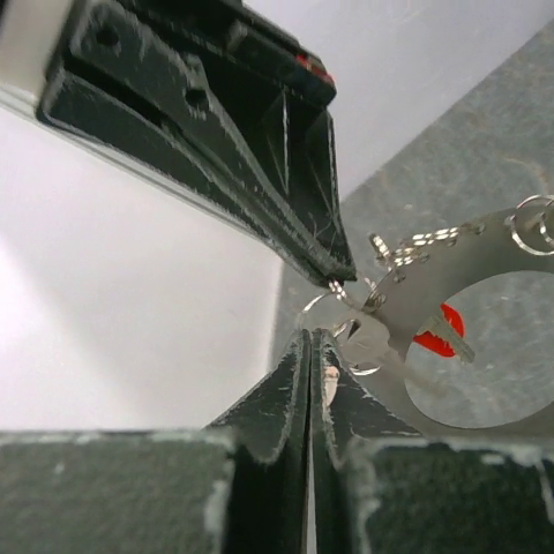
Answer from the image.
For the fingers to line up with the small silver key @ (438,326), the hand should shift 5.0 centimeters to the right.
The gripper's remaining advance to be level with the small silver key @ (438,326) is 3.2 centimeters.
